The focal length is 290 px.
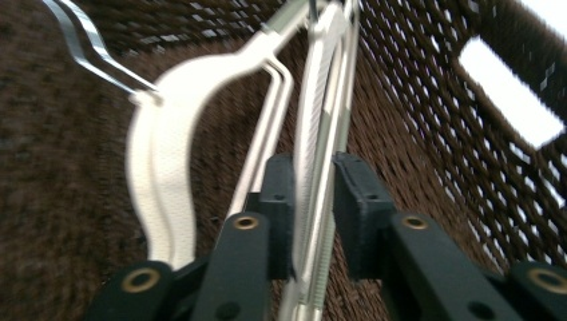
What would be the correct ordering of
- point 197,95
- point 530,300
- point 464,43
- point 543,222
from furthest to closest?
point 464,43 > point 543,222 > point 197,95 > point 530,300

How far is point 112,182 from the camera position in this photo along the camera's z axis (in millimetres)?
206

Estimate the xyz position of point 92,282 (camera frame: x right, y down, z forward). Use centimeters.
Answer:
(-10.7, 6.9, 16.1)

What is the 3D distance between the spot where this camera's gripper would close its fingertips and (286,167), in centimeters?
2.0

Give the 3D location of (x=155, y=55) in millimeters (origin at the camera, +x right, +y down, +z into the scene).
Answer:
(-119, -98, 268)

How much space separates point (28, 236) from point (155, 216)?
0.049 meters

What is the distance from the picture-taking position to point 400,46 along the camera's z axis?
0.255 meters

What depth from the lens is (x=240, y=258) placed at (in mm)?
59

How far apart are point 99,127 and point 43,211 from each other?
0.109m

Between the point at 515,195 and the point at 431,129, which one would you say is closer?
the point at 515,195

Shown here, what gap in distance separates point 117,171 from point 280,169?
0.167 metres

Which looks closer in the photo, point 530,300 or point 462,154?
point 530,300

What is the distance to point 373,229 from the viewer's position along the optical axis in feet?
0.250

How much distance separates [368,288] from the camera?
0.627ft

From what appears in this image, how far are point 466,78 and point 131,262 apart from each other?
257 millimetres

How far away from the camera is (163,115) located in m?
0.143

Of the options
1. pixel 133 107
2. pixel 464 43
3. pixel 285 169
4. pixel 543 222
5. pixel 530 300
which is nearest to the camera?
pixel 530 300

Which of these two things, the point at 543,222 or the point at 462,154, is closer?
the point at 543,222

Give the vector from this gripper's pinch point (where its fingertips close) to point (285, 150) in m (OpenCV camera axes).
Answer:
(-0.008, -0.016, 0.122)

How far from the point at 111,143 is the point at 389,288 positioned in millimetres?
221

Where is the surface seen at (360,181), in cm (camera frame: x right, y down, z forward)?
(2.3, 0.6, 8.8)

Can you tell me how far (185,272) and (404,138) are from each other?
9.12 inches

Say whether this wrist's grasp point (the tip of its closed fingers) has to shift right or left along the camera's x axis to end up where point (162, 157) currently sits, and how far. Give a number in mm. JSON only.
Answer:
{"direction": "left", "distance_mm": 68}

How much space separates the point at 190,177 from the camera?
21.6 cm

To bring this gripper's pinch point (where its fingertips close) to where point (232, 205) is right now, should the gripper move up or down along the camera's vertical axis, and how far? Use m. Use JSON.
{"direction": "down", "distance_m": 0.023}

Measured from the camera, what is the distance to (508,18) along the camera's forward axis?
0.167 m

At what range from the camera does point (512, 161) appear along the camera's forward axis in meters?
0.184
